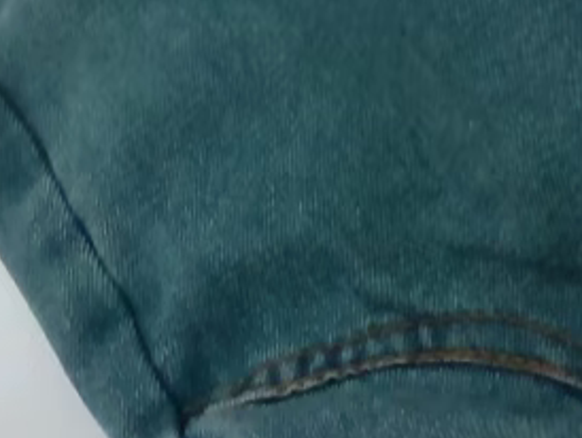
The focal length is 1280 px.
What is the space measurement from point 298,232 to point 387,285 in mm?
22

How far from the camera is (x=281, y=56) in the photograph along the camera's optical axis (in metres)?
0.270

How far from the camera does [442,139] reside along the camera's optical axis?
25.1 cm

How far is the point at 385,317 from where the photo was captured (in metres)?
0.244

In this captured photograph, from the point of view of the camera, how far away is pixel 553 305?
23.3cm

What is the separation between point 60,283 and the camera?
27.5cm

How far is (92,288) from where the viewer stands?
0.271m

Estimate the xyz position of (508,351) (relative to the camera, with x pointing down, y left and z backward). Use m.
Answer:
(0.024, -0.039, -0.233)

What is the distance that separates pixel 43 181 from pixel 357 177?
0.244 ft

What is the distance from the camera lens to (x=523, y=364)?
9.09 inches

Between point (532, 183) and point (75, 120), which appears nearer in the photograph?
point (532, 183)

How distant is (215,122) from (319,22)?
3.1cm

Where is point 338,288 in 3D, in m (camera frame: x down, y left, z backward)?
(0.013, -0.009, -0.249)

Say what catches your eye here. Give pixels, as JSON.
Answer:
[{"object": "shorts", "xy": [470, 54]}]

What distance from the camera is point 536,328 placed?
23.2 centimetres
